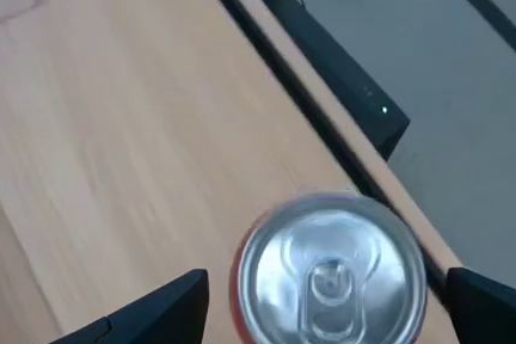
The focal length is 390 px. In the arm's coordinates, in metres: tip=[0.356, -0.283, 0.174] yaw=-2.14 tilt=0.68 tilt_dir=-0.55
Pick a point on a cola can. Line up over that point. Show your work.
Cola can: pixel (337, 343)
Where the gripper would land: (316, 314)
Offset right in the image ≈ 0.001 m
Offset up in the image ≈ -0.017 m
Image right, in the arm's axes = (cos(yaw), sin(yaw)) = (cos(-2.14), sin(-2.14)) = (-0.539, -0.842)
Image up, in the arm's axes = (-sin(yaw), cos(yaw)) = (0.842, -0.539)
Move = offset right × image right + offset up × image up = 0.001 × (-0.539, -0.842) + (-0.017) × (0.842, -0.539) = (-0.015, 0.008) m
Target = tip + move = (0.356, -0.283) + (-0.015, 0.008) = (0.341, -0.275) m
Distance to move = √((-0.015)² + 0.008²) = 0.017 m
Already lined up (within 0.02 m)? 0.017 < 0.02, so yes
